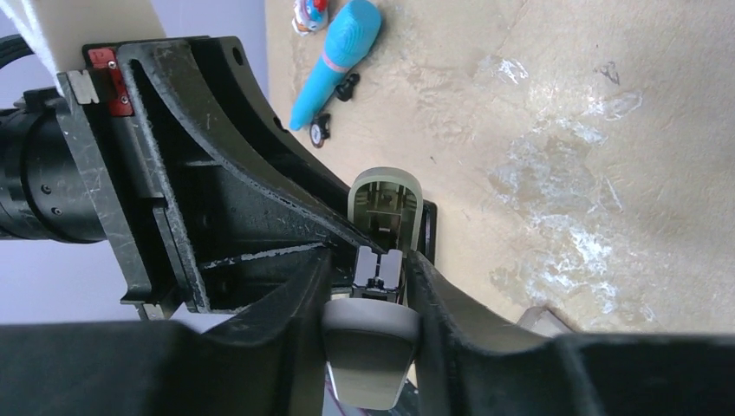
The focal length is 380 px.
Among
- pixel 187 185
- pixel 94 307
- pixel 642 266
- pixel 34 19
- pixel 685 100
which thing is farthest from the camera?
pixel 94 307

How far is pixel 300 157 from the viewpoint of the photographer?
0.162 m

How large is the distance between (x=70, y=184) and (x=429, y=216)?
0.896 ft

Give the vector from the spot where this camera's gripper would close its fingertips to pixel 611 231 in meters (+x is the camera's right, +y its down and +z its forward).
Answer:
(0.147, -0.015, 0.081)

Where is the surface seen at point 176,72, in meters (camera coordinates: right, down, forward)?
(-0.062, -0.044, 0.116)

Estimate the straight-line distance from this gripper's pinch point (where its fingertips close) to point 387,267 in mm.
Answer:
20

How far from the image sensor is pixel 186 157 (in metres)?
0.128

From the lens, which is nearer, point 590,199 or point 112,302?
point 590,199

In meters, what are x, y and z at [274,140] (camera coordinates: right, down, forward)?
(-0.042, -0.030, 0.159)

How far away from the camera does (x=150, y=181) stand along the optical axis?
0.129 meters

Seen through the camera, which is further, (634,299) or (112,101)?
(634,299)

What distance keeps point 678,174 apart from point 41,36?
0.271 meters

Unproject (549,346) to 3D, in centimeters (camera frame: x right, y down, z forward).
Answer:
(1.8, 1.4, 3.9)

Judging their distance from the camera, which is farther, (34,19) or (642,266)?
(642,266)

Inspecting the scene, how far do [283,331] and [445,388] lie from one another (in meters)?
0.036

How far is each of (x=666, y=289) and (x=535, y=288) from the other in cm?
8.4

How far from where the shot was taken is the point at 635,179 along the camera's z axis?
0.698ft

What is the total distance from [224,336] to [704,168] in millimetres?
232

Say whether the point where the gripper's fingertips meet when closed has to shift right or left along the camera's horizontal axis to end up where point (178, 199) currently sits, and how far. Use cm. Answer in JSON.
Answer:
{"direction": "left", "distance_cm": 6.5}

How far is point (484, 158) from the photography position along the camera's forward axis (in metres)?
0.298

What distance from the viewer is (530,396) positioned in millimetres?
44

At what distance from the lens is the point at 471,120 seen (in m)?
0.302

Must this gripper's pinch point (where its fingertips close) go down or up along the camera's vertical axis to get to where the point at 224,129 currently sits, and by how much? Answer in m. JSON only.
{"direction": "up", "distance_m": 0.055}

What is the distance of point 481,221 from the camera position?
311mm

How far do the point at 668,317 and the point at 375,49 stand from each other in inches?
13.12

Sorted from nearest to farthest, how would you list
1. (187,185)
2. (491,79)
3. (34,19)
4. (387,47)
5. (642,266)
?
(34,19) → (187,185) → (642,266) → (491,79) → (387,47)

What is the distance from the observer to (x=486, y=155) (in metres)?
0.296
